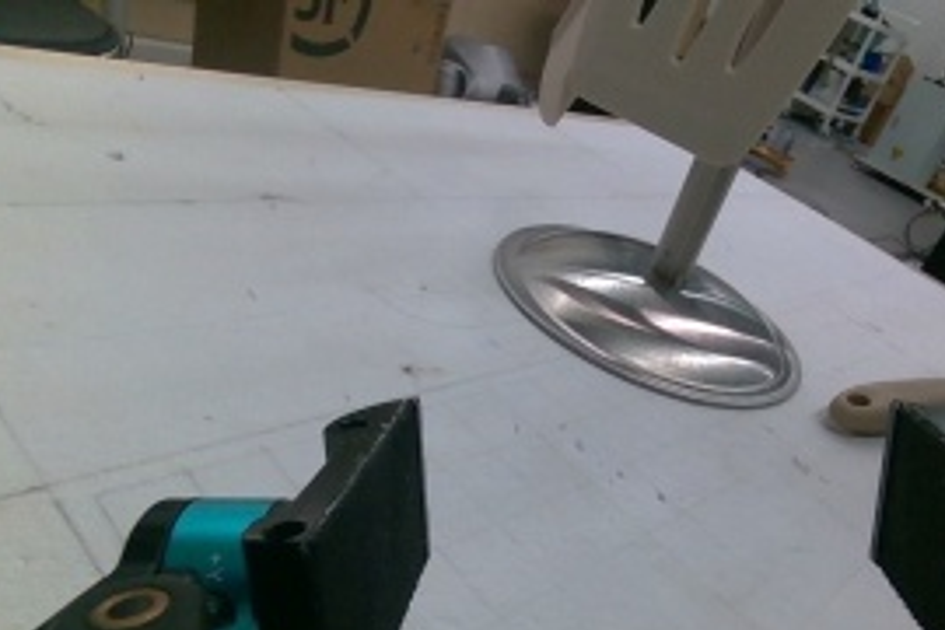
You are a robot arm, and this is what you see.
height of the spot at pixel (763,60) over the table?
0.115 meters

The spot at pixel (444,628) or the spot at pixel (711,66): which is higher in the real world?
the spot at pixel (711,66)

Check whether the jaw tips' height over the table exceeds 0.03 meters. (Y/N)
Y

